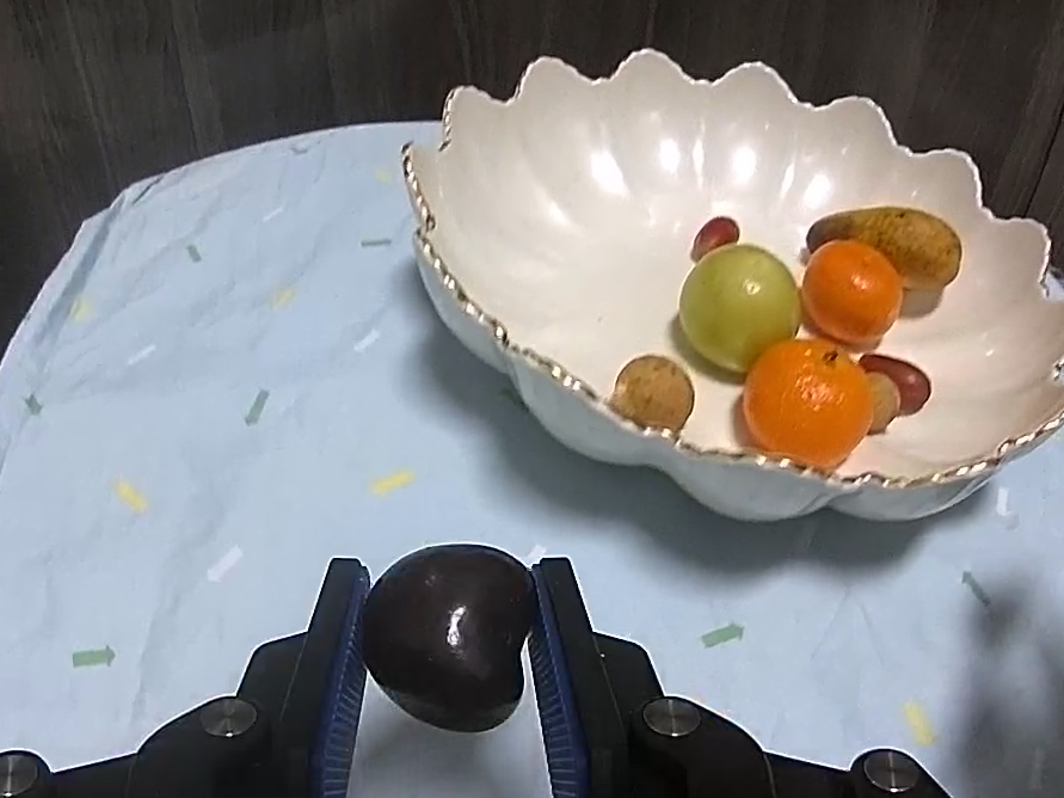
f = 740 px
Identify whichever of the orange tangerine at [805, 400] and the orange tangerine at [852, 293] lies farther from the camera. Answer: The orange tangerine at [852, 293]
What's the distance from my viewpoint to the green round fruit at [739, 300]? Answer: 251 millimetres
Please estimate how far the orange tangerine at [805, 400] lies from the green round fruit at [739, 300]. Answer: 47 millimetres
